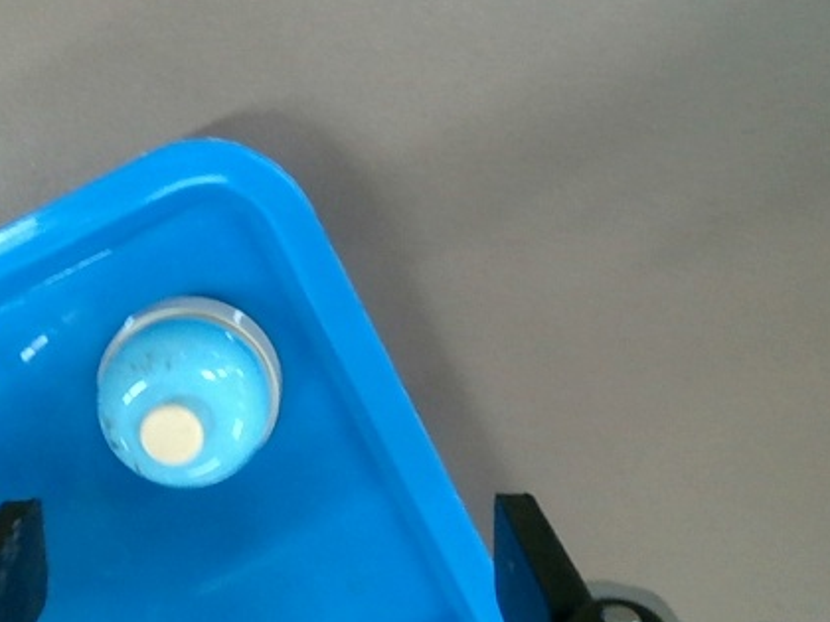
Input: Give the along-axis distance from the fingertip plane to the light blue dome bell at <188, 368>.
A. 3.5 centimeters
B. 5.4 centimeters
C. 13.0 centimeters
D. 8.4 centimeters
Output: D
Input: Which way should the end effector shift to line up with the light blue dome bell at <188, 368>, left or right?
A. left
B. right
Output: A
